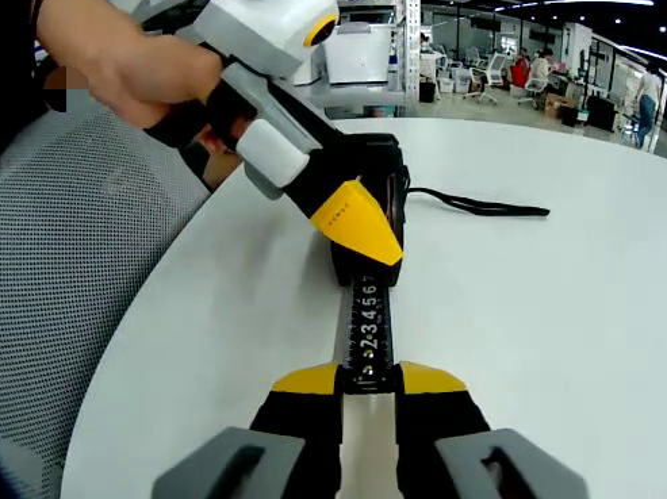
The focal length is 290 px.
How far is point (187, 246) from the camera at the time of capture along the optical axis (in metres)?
0.246

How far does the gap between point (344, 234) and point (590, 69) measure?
18.161 ft

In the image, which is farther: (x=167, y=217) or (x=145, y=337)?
(x=167, y=217)

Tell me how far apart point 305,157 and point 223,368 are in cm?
12.7

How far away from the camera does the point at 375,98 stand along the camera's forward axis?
2.927ft

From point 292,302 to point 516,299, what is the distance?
0.149 meters

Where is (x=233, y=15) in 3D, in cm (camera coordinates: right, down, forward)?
(-5.7, -11.6, 10.3)

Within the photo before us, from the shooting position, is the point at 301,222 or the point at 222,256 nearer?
the point at 222,256

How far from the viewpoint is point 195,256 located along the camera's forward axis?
0.234m

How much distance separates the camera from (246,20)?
4.19 inches

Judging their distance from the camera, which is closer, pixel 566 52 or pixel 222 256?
pixel 222 256

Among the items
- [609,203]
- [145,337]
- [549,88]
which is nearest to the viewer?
[145,337]

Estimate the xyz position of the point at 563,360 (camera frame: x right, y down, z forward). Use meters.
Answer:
(0.131, 0.070, 0.119)

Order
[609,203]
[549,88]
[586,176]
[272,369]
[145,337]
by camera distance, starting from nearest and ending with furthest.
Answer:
[272,369] < [145,337] < [609,203] < [586,176] < [549,88]

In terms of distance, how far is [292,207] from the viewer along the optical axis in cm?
27.6

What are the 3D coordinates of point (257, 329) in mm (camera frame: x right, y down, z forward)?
(-48, 50, 171)

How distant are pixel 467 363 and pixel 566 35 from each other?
21.929ft

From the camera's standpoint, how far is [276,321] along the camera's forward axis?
0.575 ft

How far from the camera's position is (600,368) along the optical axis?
0.105 m

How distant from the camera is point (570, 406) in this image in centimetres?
9.7

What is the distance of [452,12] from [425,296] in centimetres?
624.1

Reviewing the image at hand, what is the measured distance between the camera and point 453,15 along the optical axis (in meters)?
3.808

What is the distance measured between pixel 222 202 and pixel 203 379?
8.17 inches
